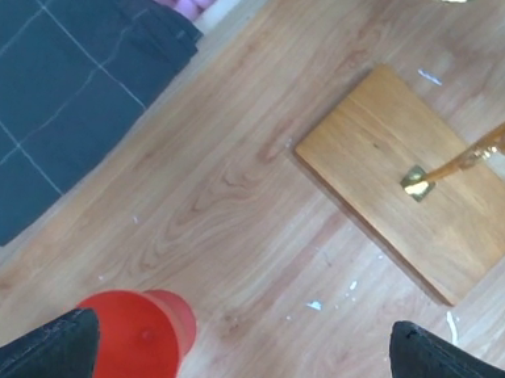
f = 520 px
Left or right of the gripper: the grey cloth @ (51, 76)?
Answer: left
Depth to the grey cloth @ (51, 76), please. A rough figure will do.
Answer: 45 centimeters
